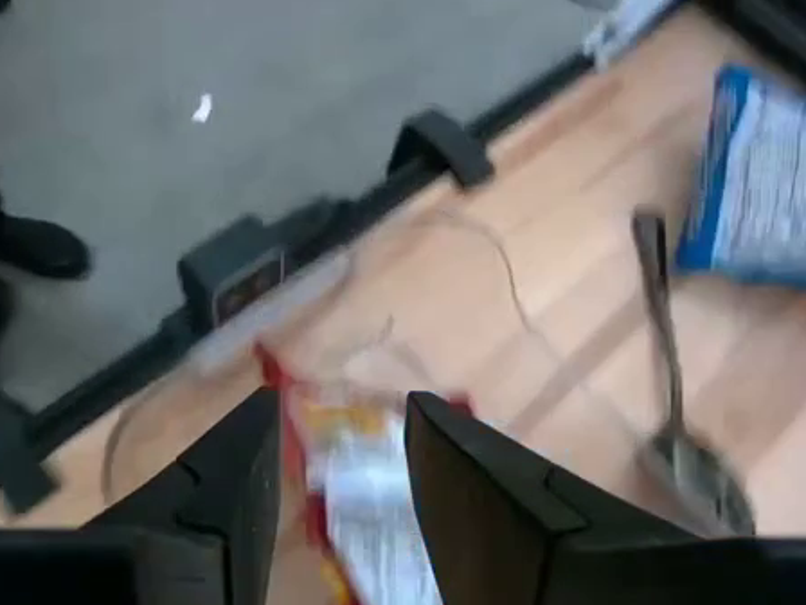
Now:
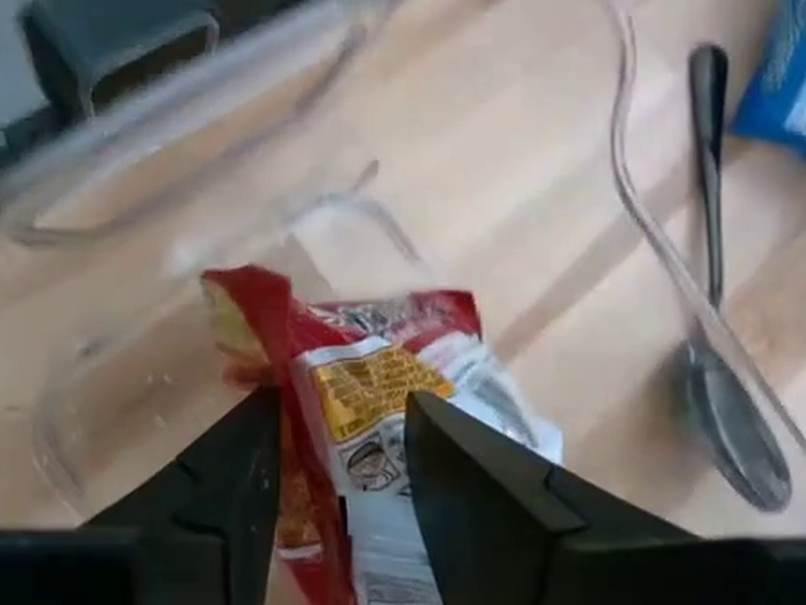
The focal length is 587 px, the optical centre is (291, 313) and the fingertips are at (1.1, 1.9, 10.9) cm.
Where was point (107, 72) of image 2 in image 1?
[225, 288]
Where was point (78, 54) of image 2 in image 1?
[210, 280]
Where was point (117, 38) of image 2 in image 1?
[232, 269]
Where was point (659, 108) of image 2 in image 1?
[613, 256]
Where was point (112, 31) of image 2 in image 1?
[229, 265]
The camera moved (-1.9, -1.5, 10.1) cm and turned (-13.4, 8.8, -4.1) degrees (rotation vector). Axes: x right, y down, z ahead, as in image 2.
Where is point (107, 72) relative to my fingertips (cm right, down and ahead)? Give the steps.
Same point in image 1: (225, 288)
Lens distortion: small
Corrected for the turn = (225, 288) rotated by (13.4, -8.8, 4.1) degrees = (134, 135)
Parallax in y = 135 − 72 = 63 px
Pixels from centre = 135 − 313 = -178 px
Depth = (focal length × move down − pixels from centre × move ahead) / parallax = (587 × (-1.5) − (-178) × 10.1) / 63 = (-880.5 − (-1797.8)) / 63 = 917.3 / 63 = 14.6 cm
Right of the camera = (x − centre x) × depth / focal length = (107 − 291) × 14.6 / 587 = -4.6 cm
Down from the camera = (y − centre y) × depth / focal length = (72 − 313) × 14.6 / 587 = -6.0 cm
Offset = (right, down, depth) − fingertips = (-4.6, -6.0, 14.6) − (1.1, 1.9, 10.9) = (-5.7, -7.9, 3.7) cm
If I closed now, would that point be between the fingertips? no
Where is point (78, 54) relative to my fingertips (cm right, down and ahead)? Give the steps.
Same point in image 1: (210, 280)
Lens distortion: small
Corrected for the turn = (210, 280) rotated by (13.4, -8.8, 4.1) degrees = (117, 124)
Parallax in y = 124 − 54 = 70 px
Pixels from centre = 124 − 313 = -189 px
Depth = (focal length × move down − pixels from centre × move ahead) / parallax = (587 × (-1.5) − (-189) × 10.1) / 70 = (-880.5 − (-1908.9)) / 70 = 1028.4 / 70 = 14.7 cm
Right of the camera = (x − centre x) × depth / focal length = (78 − 291) × 14.7 / 587 = -5.3 cm
Down from the camera = (y − centre y) × depth / focal length = (54 − 313) × 14.7 / 587 = -6.5 cm
Offset = (right, down, depth) − fingertips = (-5.3, -6.5, 14.7) − (1.1, 1.9, 10.9) = (-6.4, -8.4, 3.8) cm
If I closed now, would that point be between the fingertips? no
